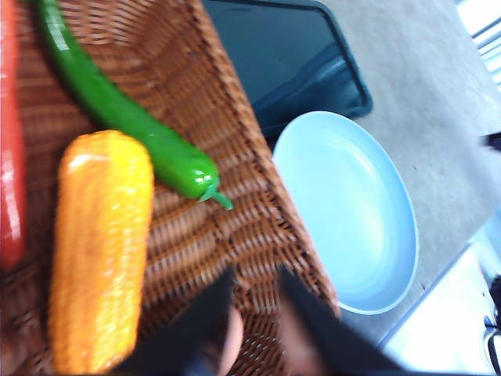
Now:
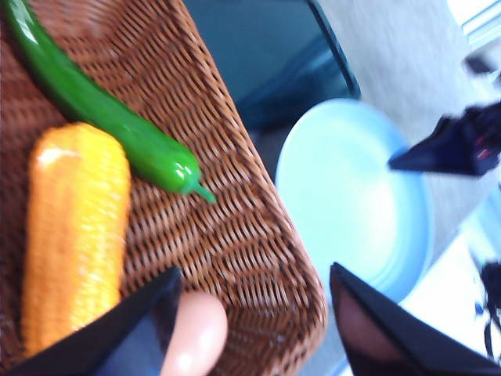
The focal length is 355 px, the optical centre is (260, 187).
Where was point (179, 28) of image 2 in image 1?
[202, 39]
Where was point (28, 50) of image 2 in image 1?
[59, 57]
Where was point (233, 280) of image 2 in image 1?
[247, 287]
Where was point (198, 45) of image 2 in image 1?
[220, 56]
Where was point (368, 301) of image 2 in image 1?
on the gripper
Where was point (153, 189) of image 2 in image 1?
[174, 195]
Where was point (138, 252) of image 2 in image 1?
[158, 257]
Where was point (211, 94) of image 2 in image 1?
[231, 103]
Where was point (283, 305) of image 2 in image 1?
hidden
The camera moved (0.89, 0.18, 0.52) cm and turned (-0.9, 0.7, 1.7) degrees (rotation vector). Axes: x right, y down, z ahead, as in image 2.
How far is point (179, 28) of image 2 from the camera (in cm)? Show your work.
Match in image 1: (202, 39)
Lens distortion: small
With the camera's turn undone = (202, 39) rotated by (0.9, -0.7, -1.7) degrees = (193, 34)
Disparity in x = 193 - 179 = 14 px
Pixels from centre = 193 - 260 = -67 px
Depth = (focal length × move right - pixels from centre × move ahead) / disparity = (355 × 0.89 - (-67) × 0.52) / 14 = (315.95 - (-34.84)) / 14 = 350.79 / 14 = 25.1 cm
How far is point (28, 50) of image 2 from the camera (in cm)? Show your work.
Match in image 1: (59, 57)
Lens distortion: small
With the camera's turn undone = (59, 57) rotated by (0.9, -0.7, -1.7) degrees = (48, 56)
Disparity in x = 48 - 28 = 20 px
Pixels from centre = 48 - 260 = -212 px
Depth = (focal length × move right - pixels from centre × move ahead) / disparity = (355 × 0.89 - (-212) × 0.52) / 20 = (315.95 - (-110.24)) / 20 = 426.19 / 20 = 21.3 cm
